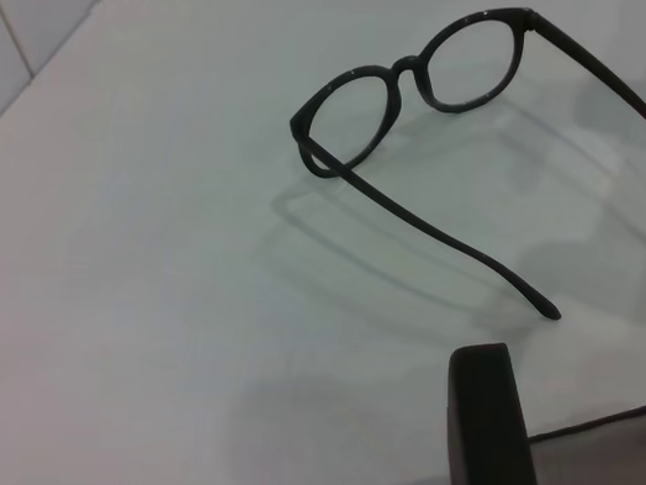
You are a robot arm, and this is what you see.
Q: The case at pixel column 630, row 417: less than 40 centimetres from camera?
A: Yes B: No
A: A
Q: What's the camera depth reading for the point at column 327, row 309?
A: 33.5 centimetres B: 17.4 centimetres
A: A
Q: What's the 3D distance the point at column 72, row 437 to the case at pixel column 630, row 417?
A: 13.6 centimetres B: 21.6 centimetres C: 34.3 centimetres
A: B
Q: From this vantage point, how far off is the point at column 635, row 339?
A: 17.5 centimetres B: 53.0 centimetres C: 10.0 centimetres D: 30.4 centimetres
A: D
Q: Looking at this photo, what's the depth of the point at column 613, row 428?
A: 53.4 centimetres B: 27.6 centimetres
A: B
Q: Checking: how far is the point at column 350, row 140 from the point at column 613, row 428?
A: 14.0 centimetres B: 20.6 centimetres C: 30.4 centimetres D: 9.5 centimetres
A: B
Q: What's the camera depth reading for the point at column 72, row 437?
A: 10.6 centimetres B: 30.7 centimetres C: 18.0 centimetres D: 52.4 centimetres
A: B
